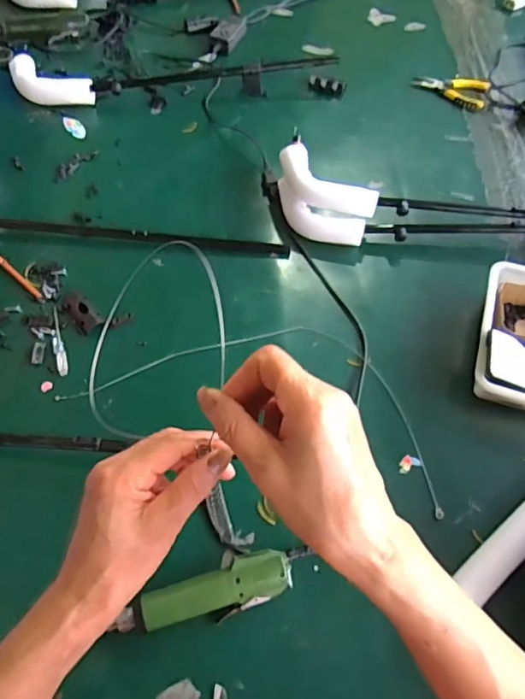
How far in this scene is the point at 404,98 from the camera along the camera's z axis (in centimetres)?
114.8

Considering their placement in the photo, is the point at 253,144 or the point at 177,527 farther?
the point at 253,144

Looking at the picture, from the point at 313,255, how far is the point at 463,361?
1.004 ft

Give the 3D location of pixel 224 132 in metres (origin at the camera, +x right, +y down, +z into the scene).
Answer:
(-0.078, -0.445, 1.070)

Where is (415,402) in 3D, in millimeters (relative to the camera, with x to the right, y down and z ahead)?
(239, 82, 814)

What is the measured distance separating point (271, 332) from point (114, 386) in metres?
0.258

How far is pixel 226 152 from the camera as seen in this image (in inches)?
40.85

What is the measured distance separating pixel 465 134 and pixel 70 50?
890mm

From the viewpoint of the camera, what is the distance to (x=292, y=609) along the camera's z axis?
2.094 ft

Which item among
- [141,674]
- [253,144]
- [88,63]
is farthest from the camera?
[88,63]

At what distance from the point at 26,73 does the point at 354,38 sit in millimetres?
746

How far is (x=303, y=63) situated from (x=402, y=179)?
0.340 metres

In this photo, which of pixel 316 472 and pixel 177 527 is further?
pixel 177 527

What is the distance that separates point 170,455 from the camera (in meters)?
0.320

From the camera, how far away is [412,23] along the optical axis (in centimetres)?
128.0

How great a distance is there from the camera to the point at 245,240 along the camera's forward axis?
913 millimetres

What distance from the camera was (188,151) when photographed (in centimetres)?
104.5

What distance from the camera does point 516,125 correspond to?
111.1 centimetres

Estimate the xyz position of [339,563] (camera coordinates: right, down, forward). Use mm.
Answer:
(37, 105, 255)

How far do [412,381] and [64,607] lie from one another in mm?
647

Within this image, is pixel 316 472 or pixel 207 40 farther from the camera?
pixel 207 40

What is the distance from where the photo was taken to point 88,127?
105.6cm

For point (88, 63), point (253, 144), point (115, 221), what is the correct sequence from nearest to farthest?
point (115, 221) → point (253, 144) → point (88, 63)
